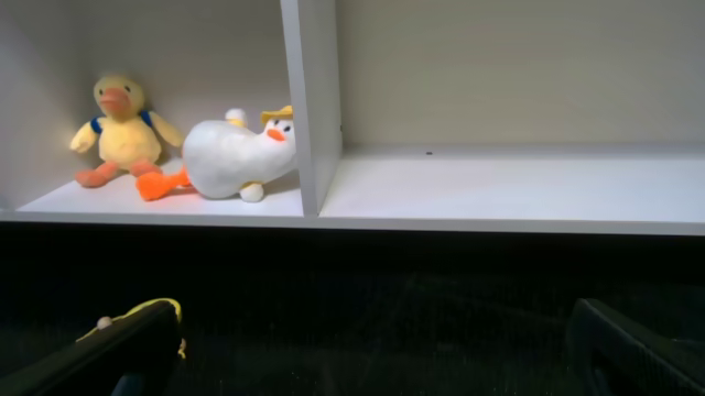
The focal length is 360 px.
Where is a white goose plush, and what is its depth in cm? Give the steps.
Pixel: (236, 158)
Edges: (213, 121), (218, 198)
Size in the image = √((218 - 213)² + (198 - 121)²) = 77 px
Physical size ≈ 7.4 cm
Distance from the camera = focal length × physical size / size in the image = 360 × 7.4 / 77 = 34.6 cm
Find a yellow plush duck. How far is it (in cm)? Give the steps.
Pixel: (128, 144)
Edges: (83, 186), (143, 108)
Size in the image = √((143 - 83)² + (186 - 108)²) = 98 px
Physical size ≈ 11.4 cm
Distance from the camera = focal length × physical size / size in the image = 360 × 11.4 / 98 = 41.9 cm
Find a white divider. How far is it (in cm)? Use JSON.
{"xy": [312, 72], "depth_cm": 29.7}
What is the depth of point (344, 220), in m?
0.321
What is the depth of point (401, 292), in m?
0.360
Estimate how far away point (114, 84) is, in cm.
40.5
